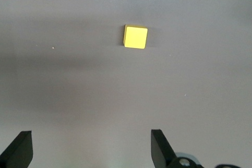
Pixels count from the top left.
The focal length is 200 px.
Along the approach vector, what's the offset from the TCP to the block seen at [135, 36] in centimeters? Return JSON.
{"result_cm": 33.2}

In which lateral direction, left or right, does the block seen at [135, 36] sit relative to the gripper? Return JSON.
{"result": "right"}

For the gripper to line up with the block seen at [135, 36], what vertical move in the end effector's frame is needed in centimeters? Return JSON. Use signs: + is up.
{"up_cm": 7.8}

